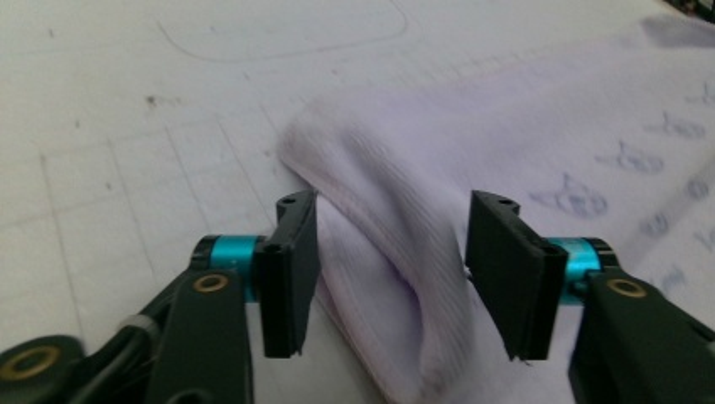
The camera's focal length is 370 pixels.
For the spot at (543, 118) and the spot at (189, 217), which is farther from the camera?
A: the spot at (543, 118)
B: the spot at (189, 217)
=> A
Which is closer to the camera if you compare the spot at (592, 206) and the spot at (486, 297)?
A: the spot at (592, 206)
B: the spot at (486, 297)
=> B
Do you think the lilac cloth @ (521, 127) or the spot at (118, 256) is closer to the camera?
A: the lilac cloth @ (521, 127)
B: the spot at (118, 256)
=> B
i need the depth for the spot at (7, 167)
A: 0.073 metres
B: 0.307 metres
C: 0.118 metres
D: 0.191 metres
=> C
